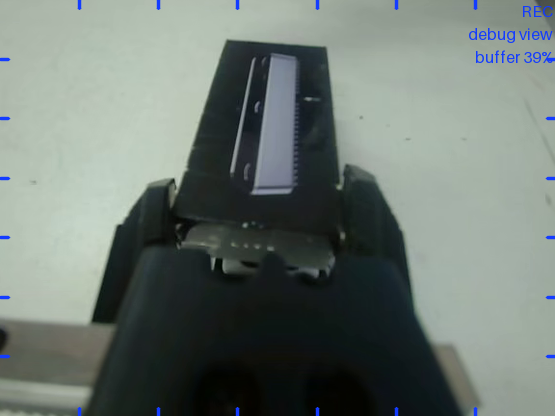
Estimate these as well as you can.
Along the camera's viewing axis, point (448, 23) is 238 millimetres out.
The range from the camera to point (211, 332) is 45 millimetres.
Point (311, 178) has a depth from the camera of 97 millimetres.
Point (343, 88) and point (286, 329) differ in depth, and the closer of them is point (286, 329).
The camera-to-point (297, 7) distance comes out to 244 millimetres.
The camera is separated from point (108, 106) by 178 millimetres.
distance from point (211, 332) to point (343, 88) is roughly 201 millimetres
